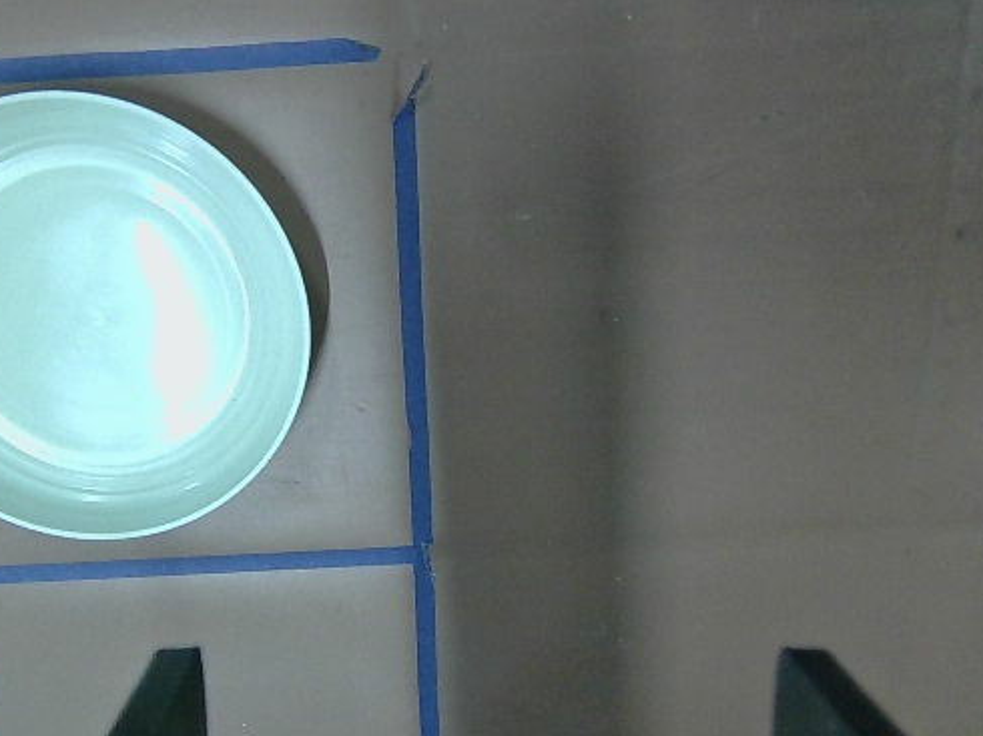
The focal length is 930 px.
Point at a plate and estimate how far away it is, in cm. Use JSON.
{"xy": [81, 323], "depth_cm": 41.8}
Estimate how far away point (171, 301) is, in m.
0.415
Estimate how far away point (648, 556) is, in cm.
45.8
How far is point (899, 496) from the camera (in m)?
0.451
